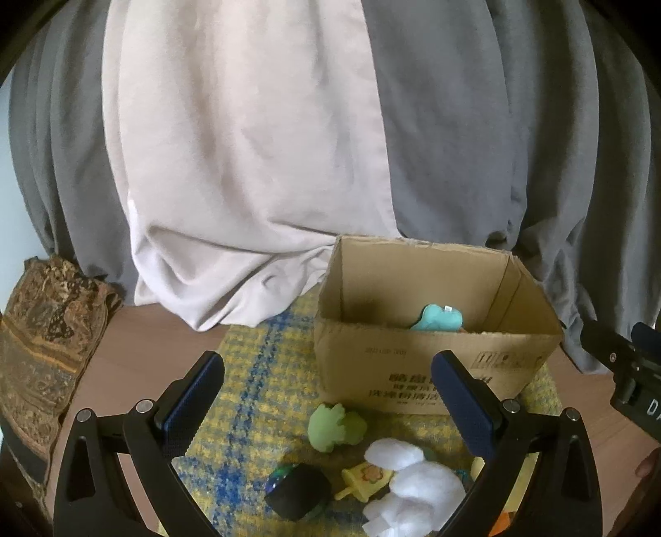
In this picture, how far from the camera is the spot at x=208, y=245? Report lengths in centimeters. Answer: 35.5 cm
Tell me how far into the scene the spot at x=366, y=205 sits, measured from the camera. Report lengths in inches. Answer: 14.3 in
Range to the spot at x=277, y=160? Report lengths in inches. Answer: 11.8 in
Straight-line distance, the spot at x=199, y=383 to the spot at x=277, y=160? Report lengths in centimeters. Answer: 29.1 cm
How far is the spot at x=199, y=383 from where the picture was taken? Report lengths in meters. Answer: 0.081 m
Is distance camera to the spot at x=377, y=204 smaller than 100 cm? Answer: yes
